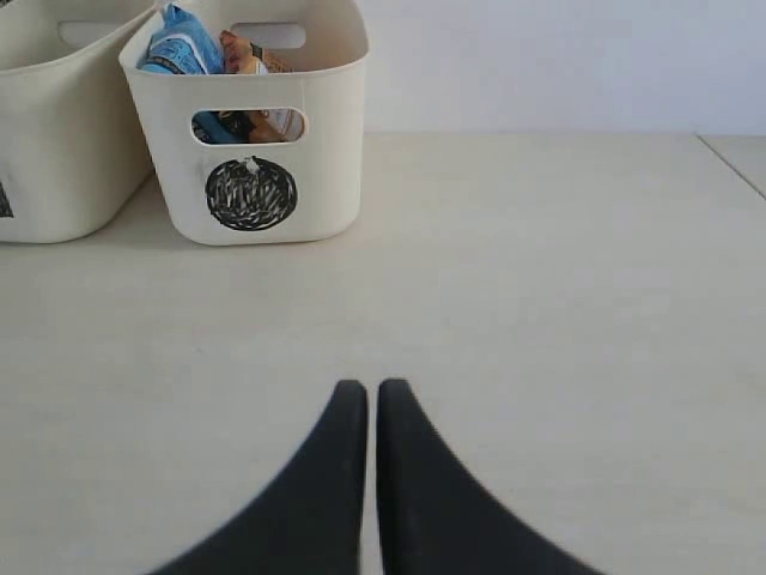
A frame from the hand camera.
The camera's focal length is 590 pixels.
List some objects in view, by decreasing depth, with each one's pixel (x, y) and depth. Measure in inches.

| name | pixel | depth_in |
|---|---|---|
| orange snack bag | [242, 56] | 20.7 |
| blue snack bag | [183, 46] | 18.5 |
| white plastic bin | [309, 188] | 17.7 |
| white plastic bin | [73, 150] | 17.5 |

